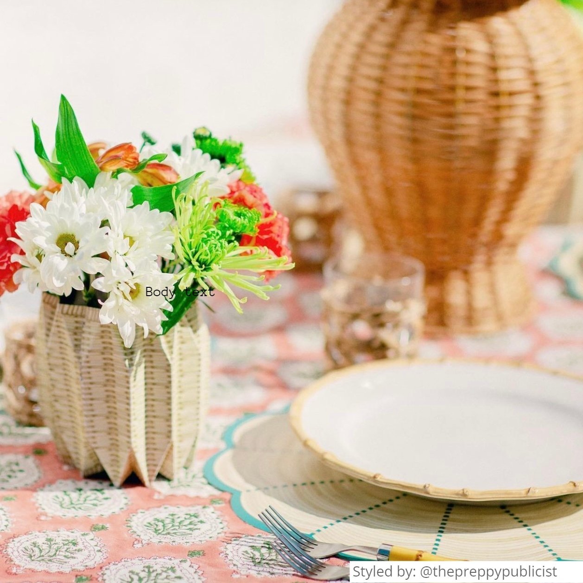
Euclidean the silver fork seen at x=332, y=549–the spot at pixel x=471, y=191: 45 cm
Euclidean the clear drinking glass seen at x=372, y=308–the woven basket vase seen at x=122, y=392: 28 cm
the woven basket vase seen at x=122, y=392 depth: 83 cm
